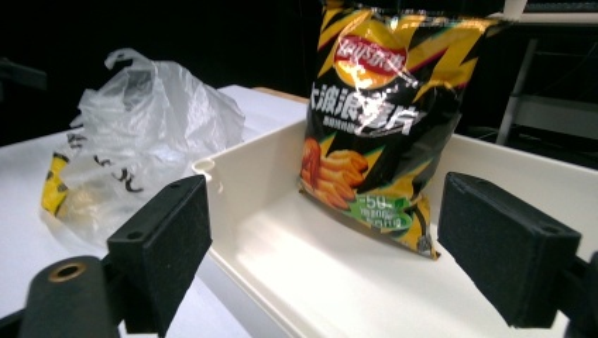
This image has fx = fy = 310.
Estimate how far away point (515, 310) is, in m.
0.069
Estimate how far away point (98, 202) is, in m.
0.298
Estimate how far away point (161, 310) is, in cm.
6.7
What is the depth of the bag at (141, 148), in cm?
32.6
